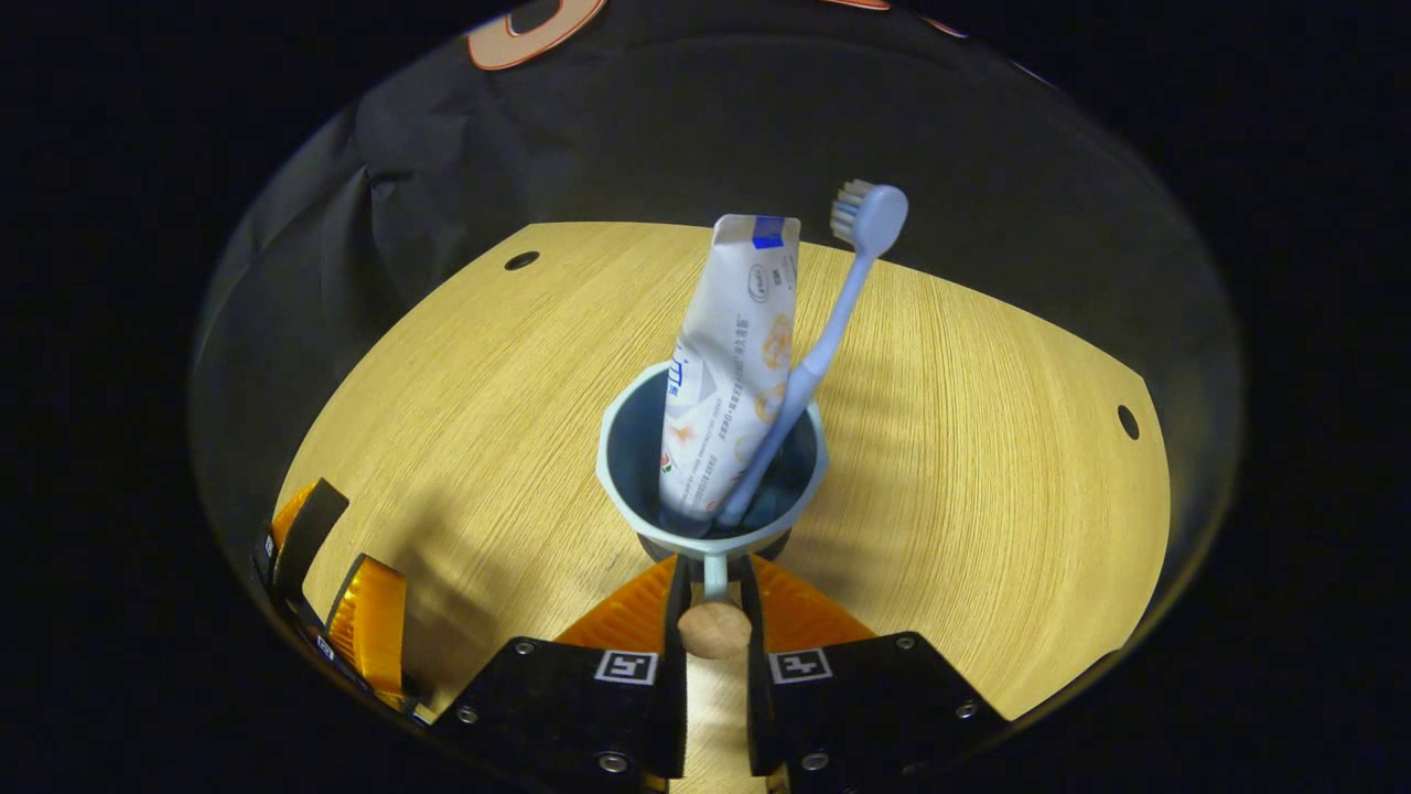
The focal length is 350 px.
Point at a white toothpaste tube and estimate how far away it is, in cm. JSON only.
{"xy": [728, 373], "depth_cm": 9.9}
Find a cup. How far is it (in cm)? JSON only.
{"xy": [629, 442], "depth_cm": 14.3}
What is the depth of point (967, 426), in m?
0.244
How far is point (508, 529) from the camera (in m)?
0.223
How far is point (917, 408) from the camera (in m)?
0.260
